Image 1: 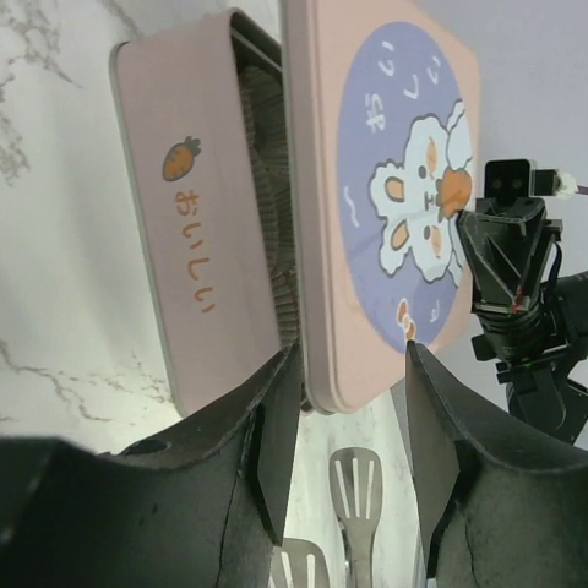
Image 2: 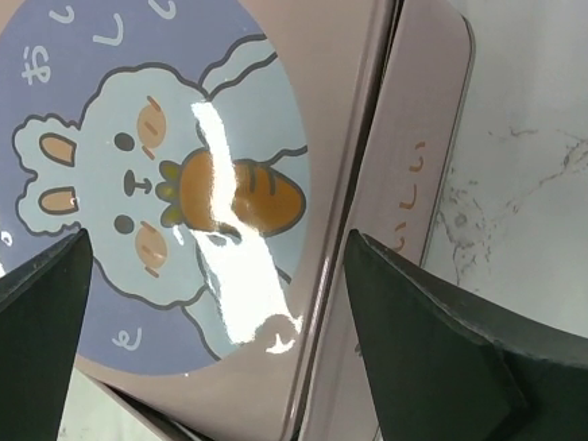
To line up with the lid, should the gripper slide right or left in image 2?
Left
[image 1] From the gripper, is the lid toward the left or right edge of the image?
Right
